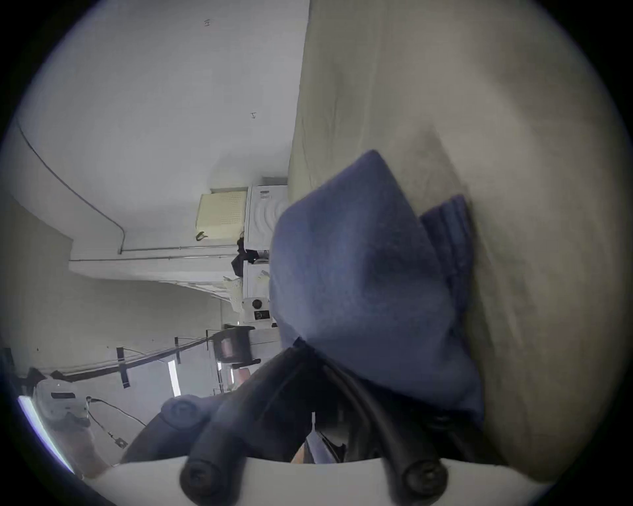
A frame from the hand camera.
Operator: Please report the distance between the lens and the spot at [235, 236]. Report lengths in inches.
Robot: about 63.5 inches
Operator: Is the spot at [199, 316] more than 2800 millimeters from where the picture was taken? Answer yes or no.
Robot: yes
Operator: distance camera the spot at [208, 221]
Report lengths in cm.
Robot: about 141.0 centimeters
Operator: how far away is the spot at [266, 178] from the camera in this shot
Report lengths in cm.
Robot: about 150.1 centimeters
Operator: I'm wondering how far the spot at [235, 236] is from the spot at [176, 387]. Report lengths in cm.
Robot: about 354.7 centimeters
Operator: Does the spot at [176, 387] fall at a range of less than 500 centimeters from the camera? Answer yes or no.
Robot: yes
